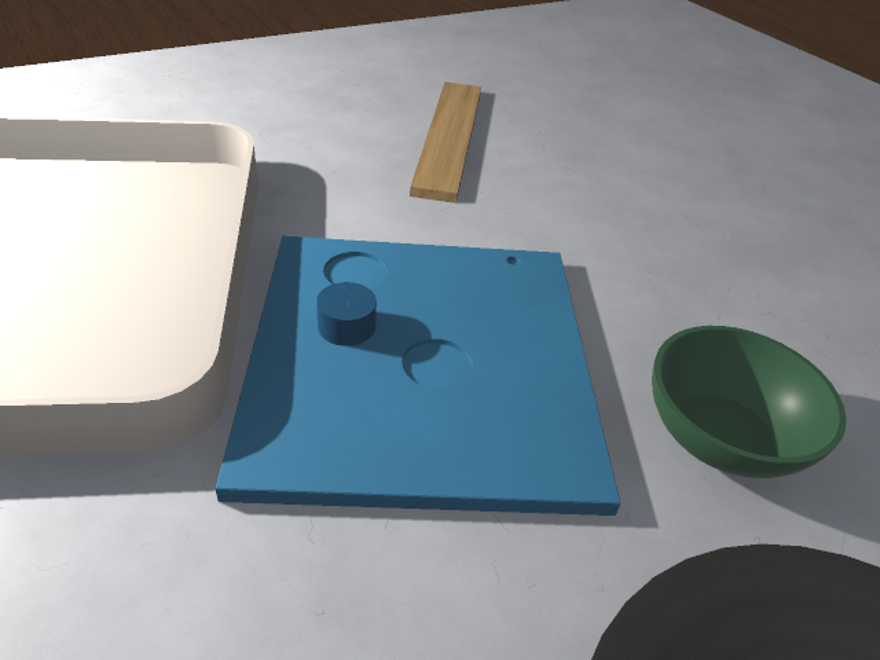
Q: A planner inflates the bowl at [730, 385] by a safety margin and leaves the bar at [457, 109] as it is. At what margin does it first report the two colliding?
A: 0.201 m
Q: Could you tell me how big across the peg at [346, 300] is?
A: 0.031 m
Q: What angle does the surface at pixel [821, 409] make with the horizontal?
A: 74°
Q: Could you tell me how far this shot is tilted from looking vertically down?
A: 48°
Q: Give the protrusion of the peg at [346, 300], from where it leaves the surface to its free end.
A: 0.018 m
